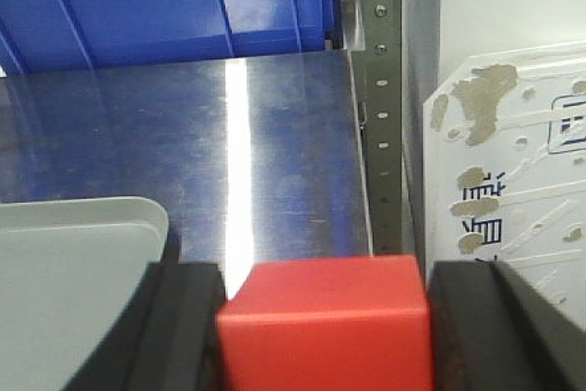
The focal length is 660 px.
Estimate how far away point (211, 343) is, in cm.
9.6
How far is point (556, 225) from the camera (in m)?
1.010
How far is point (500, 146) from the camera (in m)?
0.913
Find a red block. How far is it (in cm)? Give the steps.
Pixel: (326, 377)
Opposite edges: (226, 372), (432, 360)
Size in pixels = √((432 − 226)² + (372 − 360)²) = 206 px
Actual size ≈ 3.1 cm
Depth = focal length × actual size ÷ size in pixels = 660 × 3.1 ÷ 206 = 9.9 cm
